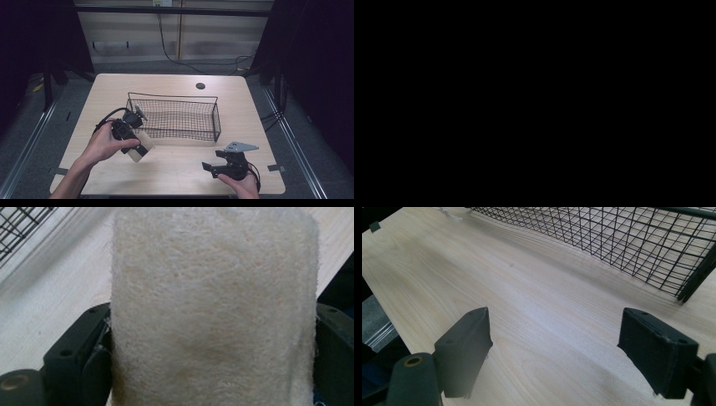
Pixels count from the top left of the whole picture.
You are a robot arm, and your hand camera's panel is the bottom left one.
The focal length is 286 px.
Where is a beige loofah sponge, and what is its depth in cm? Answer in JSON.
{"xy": [214, 328], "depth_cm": 6.8}
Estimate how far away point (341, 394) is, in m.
0.074
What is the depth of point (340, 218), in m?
0.256
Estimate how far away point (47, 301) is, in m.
0.203
